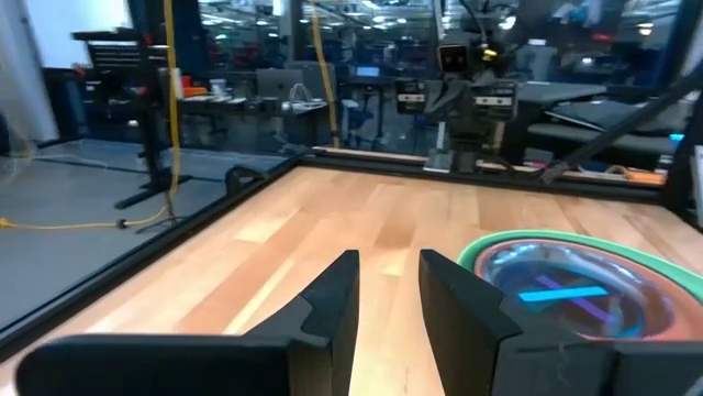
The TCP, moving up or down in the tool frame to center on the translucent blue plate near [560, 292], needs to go 5.6in down.
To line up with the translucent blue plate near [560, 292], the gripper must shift right.
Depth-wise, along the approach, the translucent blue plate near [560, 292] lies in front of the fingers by 7.7in.
